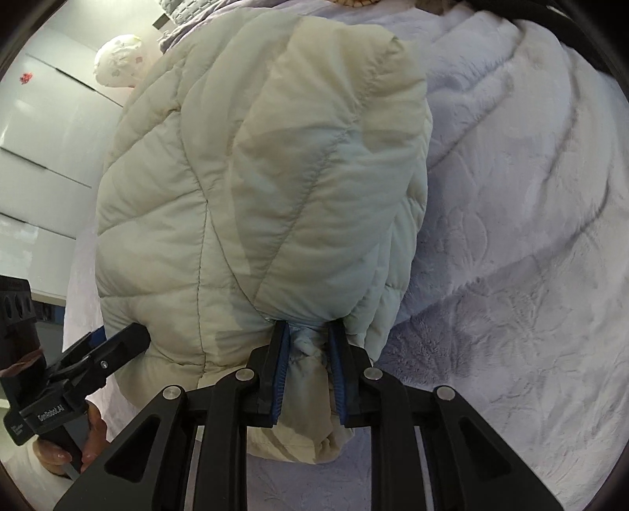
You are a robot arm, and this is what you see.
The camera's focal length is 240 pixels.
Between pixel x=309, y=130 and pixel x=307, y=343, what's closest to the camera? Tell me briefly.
Closer: pixel x=309, y=130
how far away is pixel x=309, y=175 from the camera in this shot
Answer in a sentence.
It's 80 mm away.
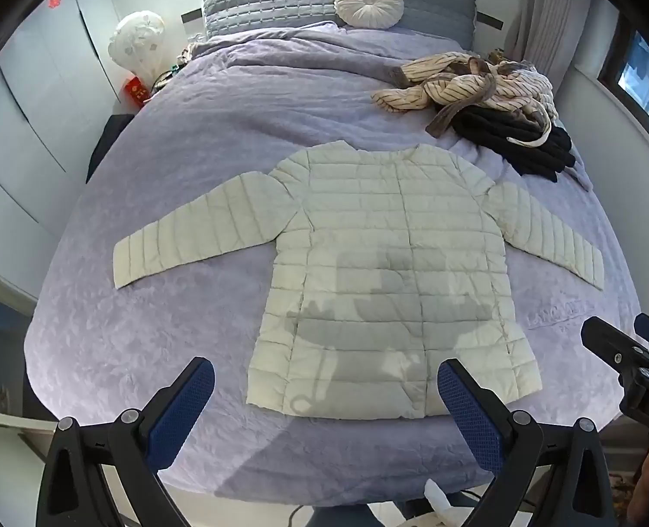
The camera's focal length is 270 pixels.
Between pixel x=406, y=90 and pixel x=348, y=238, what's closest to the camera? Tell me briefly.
Closer: pixel x=348, y=238
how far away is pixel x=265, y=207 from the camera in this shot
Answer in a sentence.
It's 472 mm away.
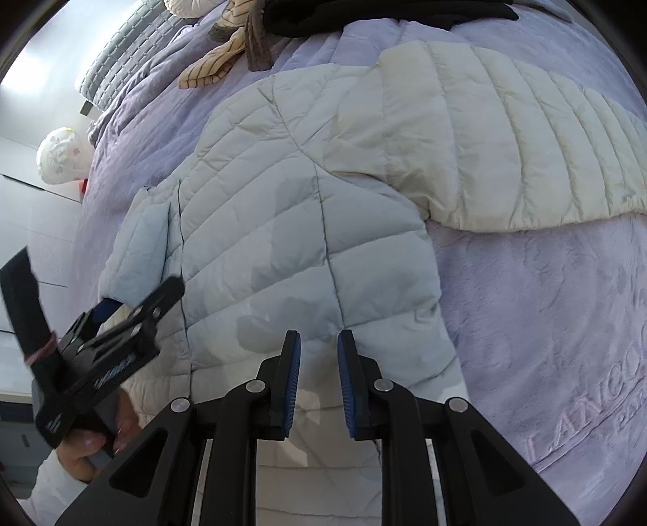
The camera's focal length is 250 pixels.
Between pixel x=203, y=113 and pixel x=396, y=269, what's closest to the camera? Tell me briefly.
Closer: pixel x=396, y=269
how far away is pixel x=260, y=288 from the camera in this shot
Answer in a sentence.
It's 160 mm away.
